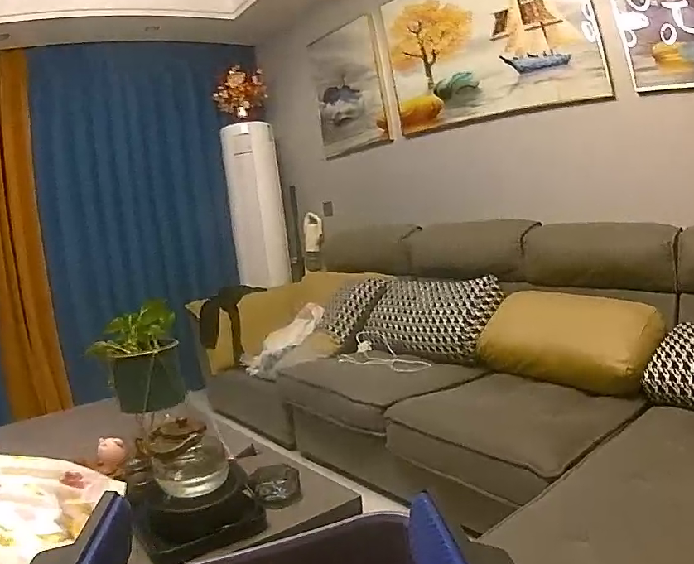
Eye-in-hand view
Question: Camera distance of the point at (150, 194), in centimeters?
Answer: Approximately 305.7 cm.

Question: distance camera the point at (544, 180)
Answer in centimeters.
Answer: Approximately 206.2 cm.

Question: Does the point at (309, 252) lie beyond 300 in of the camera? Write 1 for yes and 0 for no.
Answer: 0

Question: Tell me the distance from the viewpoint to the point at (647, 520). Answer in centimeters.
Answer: Approximately 72.6 cm.

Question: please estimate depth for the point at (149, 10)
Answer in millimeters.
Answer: Approximately 2660 mm.

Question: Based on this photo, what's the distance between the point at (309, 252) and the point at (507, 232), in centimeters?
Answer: Approximately 157.9 cm.

